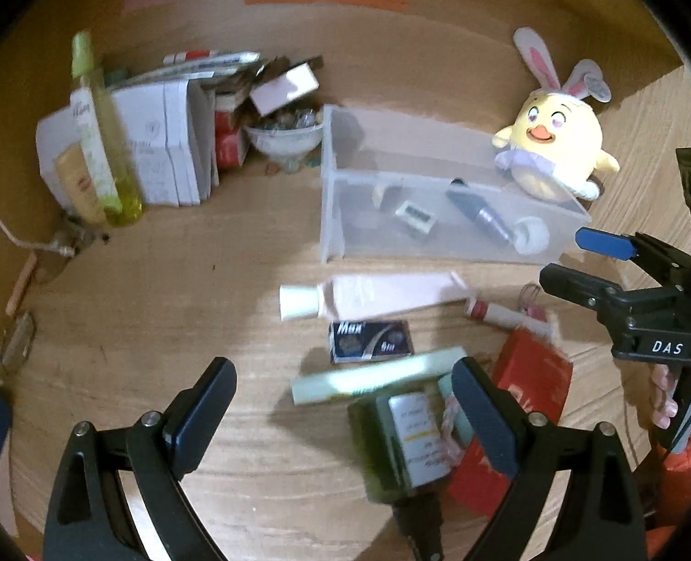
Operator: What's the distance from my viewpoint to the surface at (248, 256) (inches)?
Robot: About 8.6 inches
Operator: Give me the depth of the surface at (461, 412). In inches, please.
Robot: About 5.4 inches
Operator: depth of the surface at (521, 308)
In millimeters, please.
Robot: About 208 millimeters
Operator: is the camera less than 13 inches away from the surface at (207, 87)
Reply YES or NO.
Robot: YES
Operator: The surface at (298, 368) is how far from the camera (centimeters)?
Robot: About 16.3 centimeters
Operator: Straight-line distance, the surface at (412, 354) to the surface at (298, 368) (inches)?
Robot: About 2.9 inches
